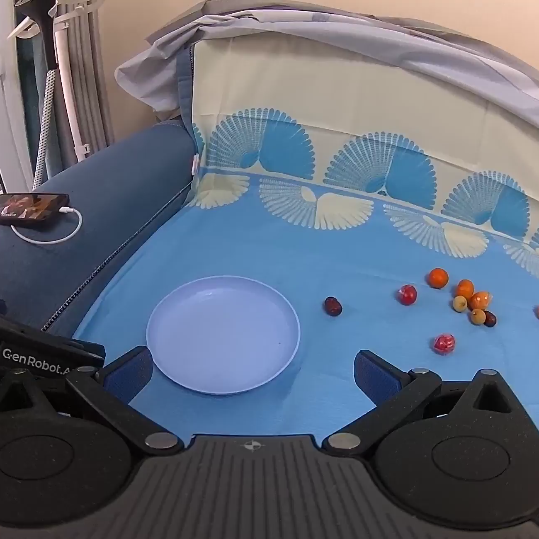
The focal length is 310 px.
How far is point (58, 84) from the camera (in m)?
0.60
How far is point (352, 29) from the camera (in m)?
0.47
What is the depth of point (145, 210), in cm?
55.0
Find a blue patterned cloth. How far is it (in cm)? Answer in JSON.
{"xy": [339, 257], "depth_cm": 53.8}
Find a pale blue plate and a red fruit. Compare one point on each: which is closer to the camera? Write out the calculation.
Pale blue plate: at (223, 340), depth: about 39.7 cm
Red fruit: at (406, 294), depth: about 43.8 cm
Comparison: 39.7 < 43.8
Answer: pale blue plate
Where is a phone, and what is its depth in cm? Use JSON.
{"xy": [24, 209], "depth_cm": 34.6}
